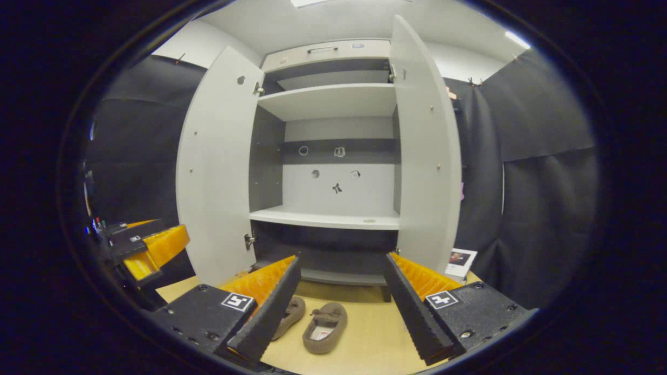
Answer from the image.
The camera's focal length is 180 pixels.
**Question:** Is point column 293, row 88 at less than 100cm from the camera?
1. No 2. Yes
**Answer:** 2. Yes

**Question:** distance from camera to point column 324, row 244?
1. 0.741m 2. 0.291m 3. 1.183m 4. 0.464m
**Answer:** 1. 0.741m

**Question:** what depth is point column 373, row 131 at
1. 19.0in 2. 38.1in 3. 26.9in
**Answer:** 3. 26.9in

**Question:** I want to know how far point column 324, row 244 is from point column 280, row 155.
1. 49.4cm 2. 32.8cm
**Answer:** 1. 49.4cm

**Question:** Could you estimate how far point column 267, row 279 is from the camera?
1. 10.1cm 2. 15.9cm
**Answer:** 1. 10.1cm

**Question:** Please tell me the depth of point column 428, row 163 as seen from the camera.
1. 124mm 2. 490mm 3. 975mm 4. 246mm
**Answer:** 4. 246mm

